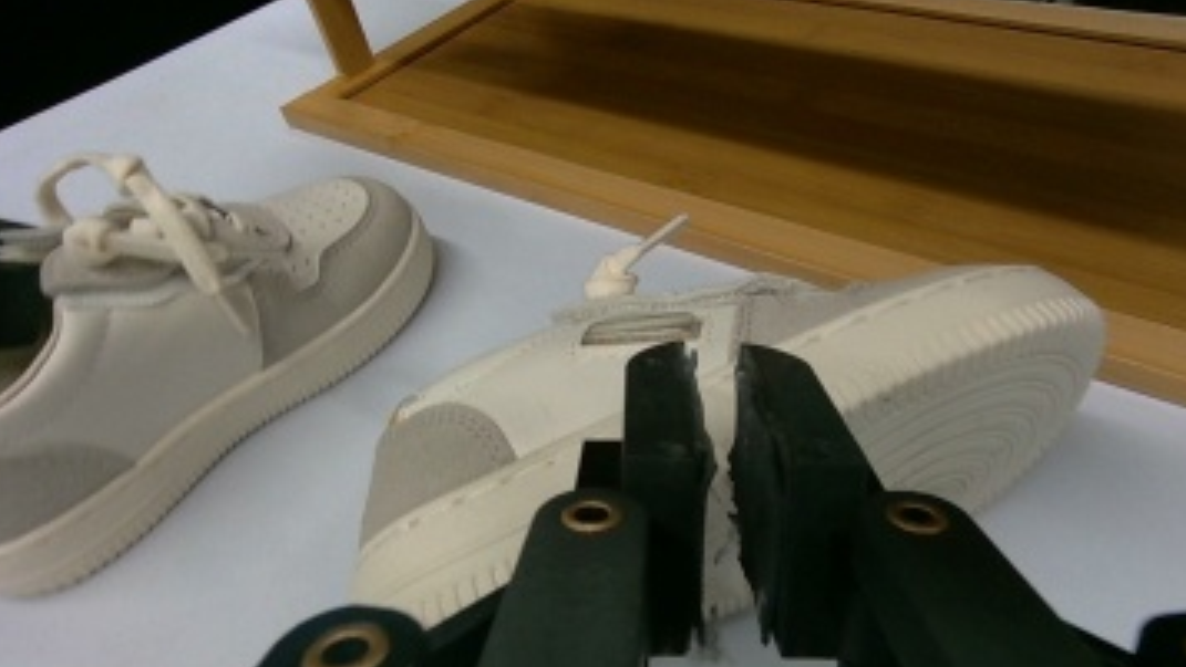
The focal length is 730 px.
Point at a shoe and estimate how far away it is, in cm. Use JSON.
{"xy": [234, 300], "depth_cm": 20.1}
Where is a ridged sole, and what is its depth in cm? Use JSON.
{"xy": [958, 403], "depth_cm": 12.8}
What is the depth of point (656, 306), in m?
0.148
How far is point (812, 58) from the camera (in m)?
0.346
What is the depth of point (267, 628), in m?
0.178
